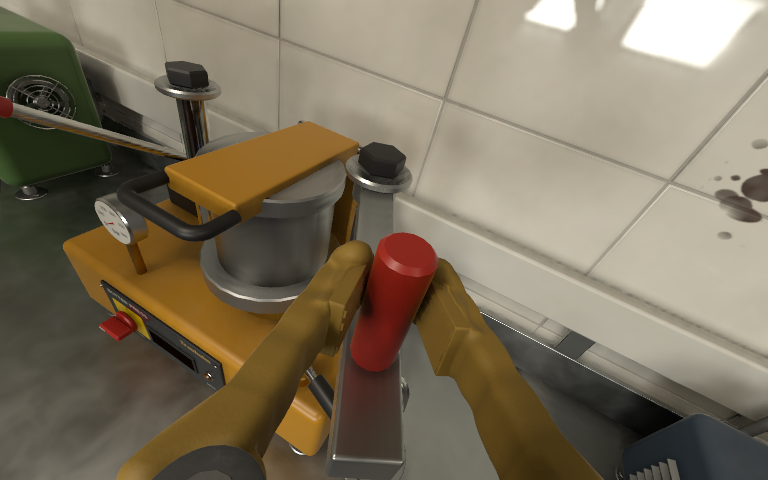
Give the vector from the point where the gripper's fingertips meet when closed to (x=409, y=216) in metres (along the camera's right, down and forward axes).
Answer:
(0.041, -0.057, 0.403)

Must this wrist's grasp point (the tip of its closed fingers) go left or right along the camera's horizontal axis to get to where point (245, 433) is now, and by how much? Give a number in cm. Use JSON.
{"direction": "left", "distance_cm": 2.9}

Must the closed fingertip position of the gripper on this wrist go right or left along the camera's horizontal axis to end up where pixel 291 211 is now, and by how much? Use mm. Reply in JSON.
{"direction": "left", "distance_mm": 87}

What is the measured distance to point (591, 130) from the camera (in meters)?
0.395

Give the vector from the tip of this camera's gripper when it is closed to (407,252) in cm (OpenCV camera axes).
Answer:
(0.5, -1.3, -3.0)

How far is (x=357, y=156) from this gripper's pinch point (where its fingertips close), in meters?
0.174

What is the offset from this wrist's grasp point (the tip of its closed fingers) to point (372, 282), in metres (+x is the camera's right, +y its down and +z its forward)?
(-0.007, -0.002, -0.024)

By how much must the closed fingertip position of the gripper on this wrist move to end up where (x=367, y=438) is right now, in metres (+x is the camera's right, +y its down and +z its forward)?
(-0.009, 0.058, -0.016)

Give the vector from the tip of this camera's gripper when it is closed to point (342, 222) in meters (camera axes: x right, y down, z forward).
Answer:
(-0.064, -0.042, 0.322)

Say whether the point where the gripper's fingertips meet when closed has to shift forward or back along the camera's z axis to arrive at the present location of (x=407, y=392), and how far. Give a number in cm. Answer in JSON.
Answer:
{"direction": "forward", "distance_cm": 19.9}

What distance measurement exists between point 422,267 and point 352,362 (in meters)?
0.066

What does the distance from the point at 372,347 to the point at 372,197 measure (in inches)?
5.77

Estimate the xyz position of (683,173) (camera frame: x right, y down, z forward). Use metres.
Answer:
(0.359, -0.080, 0.375)

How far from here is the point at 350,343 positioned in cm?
14.7

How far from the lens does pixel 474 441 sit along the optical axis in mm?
499

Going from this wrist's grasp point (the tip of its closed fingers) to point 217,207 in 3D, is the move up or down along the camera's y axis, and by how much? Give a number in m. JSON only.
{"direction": "up", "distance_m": 0.043}

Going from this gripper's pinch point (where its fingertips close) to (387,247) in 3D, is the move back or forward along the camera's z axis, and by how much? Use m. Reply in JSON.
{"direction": "back", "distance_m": 0.030}

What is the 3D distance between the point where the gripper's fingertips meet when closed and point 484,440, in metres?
0.067

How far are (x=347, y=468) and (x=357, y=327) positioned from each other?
51 mm

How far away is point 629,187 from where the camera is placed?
1.335 ft
